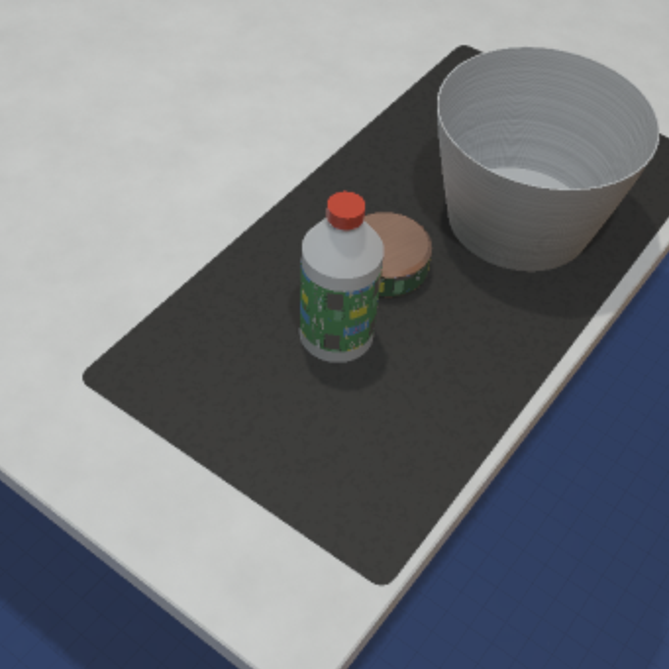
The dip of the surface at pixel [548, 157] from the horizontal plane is 76 deg.
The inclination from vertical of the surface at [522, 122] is 13 deg.
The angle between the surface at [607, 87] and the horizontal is 80 deg.
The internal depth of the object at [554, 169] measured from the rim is 128mm.
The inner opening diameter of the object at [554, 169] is 201mm.
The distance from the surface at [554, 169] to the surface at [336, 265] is 357mm.
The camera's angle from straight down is 39 deg.
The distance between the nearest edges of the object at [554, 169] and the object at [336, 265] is 111mm.
